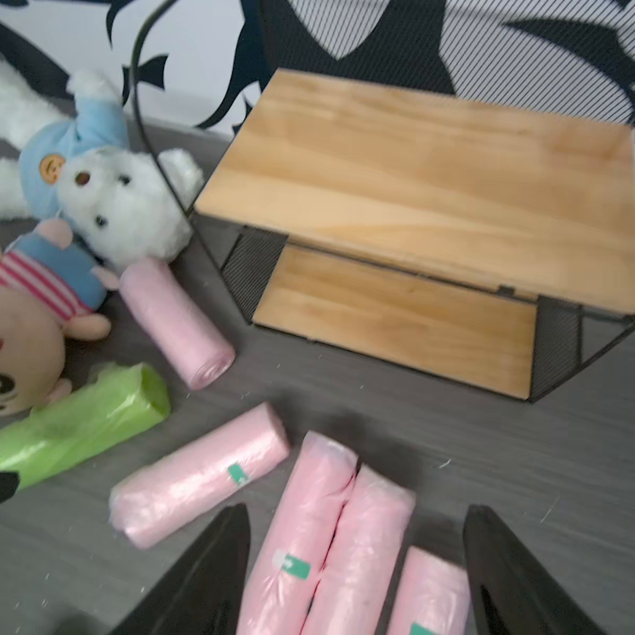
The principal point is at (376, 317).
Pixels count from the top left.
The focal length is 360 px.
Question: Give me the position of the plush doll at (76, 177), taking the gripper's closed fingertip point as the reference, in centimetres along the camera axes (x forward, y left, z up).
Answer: (24.2, 27.2, 17.7)

